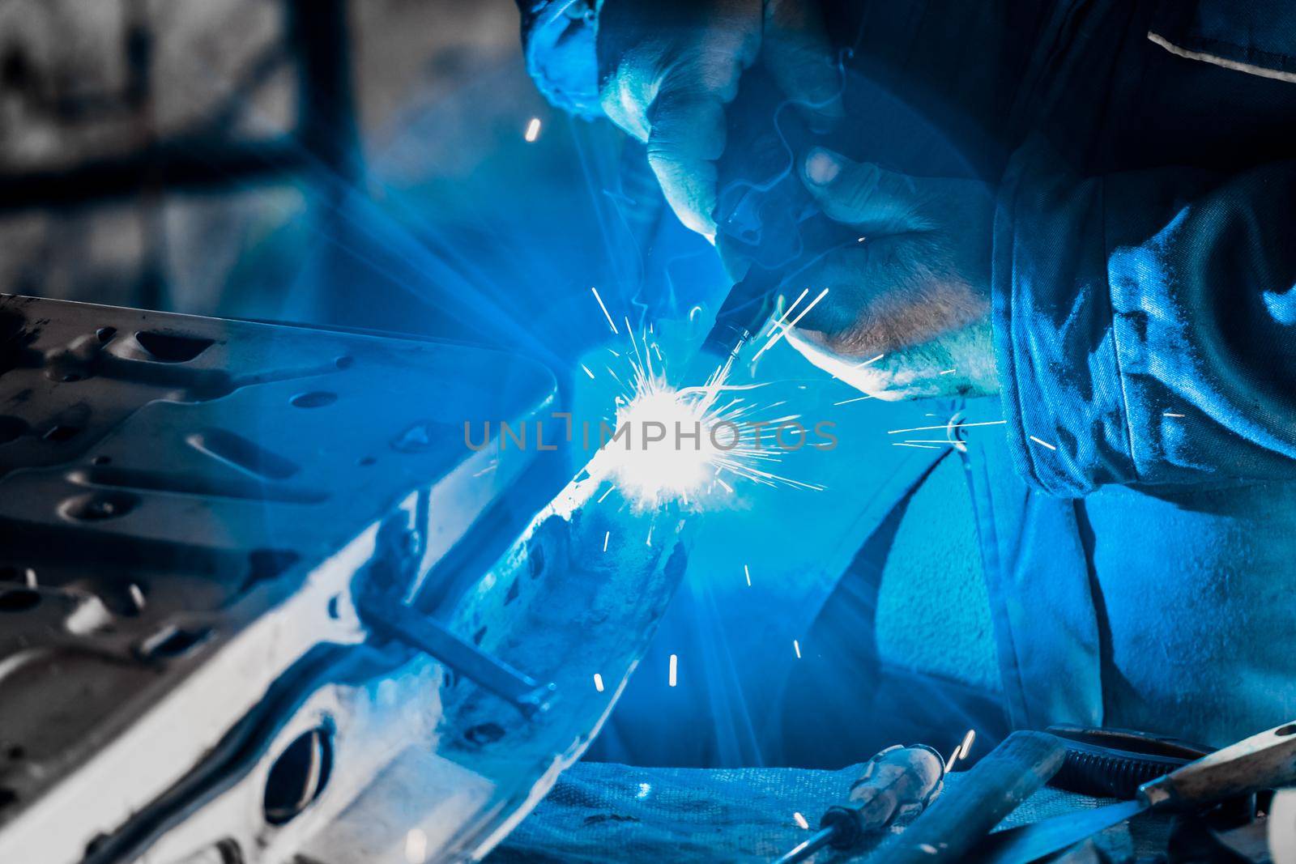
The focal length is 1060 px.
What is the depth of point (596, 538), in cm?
43.7
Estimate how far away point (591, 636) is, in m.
0.40
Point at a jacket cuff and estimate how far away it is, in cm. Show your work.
Pixel: (1056, 329)
Edges: (1036, 142), (1075, 495)
Size in pixels = √((1075 - 1036)² + (495 - 142)²) = 355 px
Real size ≈ 14.0 cm
Depth = focal length · real size / size in pixels = 1060 · 14.0 / 355 = 41.8 cm
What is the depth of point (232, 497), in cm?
34.3
